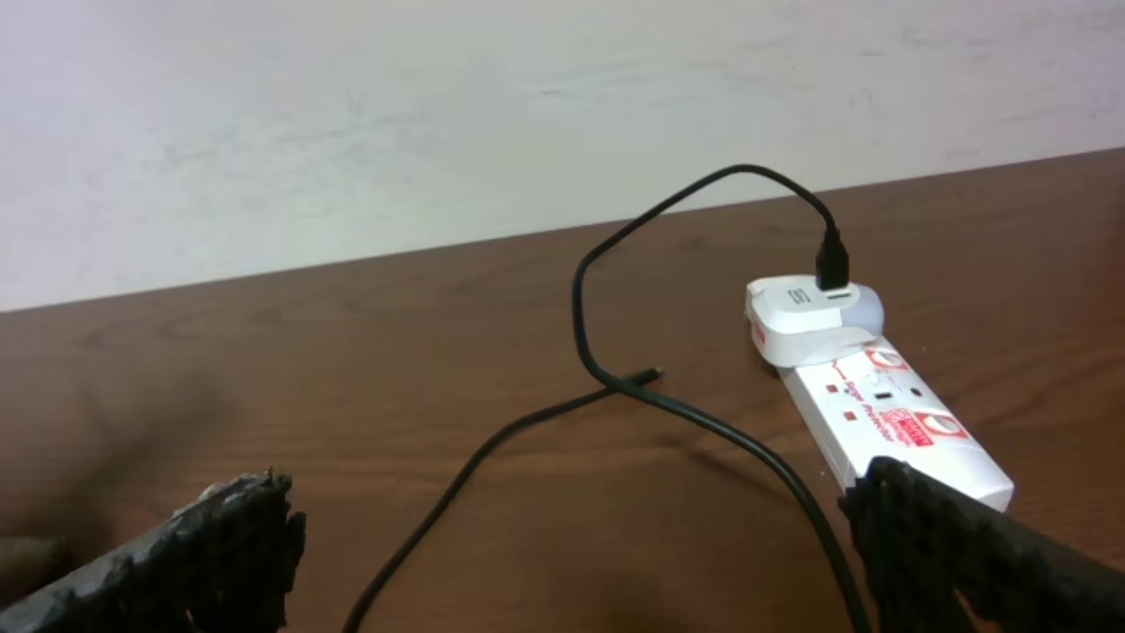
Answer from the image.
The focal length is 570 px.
Would you mind estimating how wide the white adapter at pixel [814, 324] is? Round it. 0.05 metres
Find the distance between the white adapter at pixel [814, 324] and the camera. Round it. 0.32 metres
